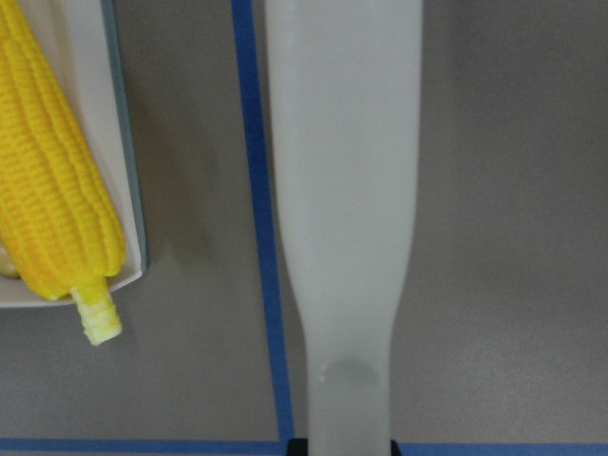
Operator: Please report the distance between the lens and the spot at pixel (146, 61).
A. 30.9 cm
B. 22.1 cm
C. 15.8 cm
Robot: B
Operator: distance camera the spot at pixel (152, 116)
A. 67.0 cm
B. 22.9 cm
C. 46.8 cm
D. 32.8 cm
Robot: B
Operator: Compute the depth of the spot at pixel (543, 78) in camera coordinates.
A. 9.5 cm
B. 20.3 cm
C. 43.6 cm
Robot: B
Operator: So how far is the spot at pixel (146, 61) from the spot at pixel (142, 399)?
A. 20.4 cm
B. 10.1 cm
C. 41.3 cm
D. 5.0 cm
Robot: A
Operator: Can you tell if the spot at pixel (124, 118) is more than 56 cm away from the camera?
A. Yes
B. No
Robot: B
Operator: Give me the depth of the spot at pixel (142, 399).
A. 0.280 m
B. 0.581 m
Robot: A
